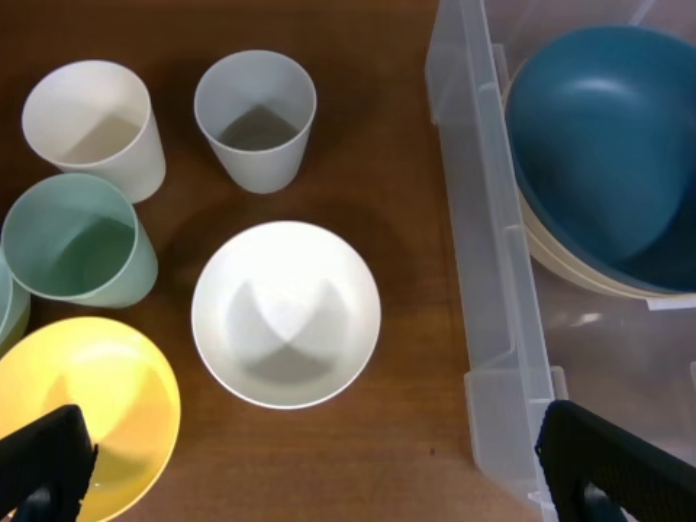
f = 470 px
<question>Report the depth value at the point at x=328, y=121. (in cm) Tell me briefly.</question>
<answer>The point at x=328, y=121 sits 39.4 cm from the camera.</answer>
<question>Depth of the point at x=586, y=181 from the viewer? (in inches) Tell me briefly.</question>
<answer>From the lens, the point at x=586, y=181 is about 15.0 in away.</answer>
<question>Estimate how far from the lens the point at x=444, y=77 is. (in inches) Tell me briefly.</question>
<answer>Looking through the camera, the point at x=444, y=77 is about 14.2 in away.</answer>
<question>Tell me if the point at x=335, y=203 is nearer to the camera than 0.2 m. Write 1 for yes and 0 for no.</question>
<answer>0</answer>
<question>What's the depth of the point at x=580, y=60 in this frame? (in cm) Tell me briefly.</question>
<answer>The depth of the point at x=580, y=60 is 38.1 cm.</answer>
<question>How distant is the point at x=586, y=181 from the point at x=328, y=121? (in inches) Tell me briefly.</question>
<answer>The estimated distance from the point at x=586, y=181 to the point at x=328, y=121 is 8.3 in.</answer>
